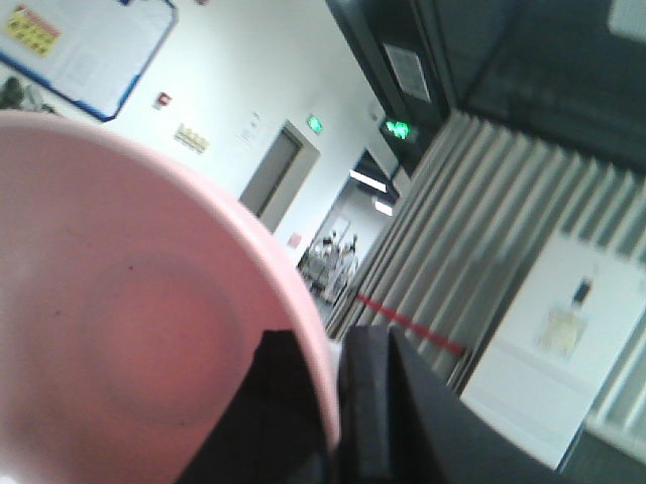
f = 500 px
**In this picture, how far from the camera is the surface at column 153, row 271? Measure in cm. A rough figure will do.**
about 14 cm

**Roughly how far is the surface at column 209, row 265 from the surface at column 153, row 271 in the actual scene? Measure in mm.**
about 18 mm

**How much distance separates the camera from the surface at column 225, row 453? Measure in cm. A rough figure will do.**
about 7 cm

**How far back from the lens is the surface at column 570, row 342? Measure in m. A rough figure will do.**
about 2.81 m

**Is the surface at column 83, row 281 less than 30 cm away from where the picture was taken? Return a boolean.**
true

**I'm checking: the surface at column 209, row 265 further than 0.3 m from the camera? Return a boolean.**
false

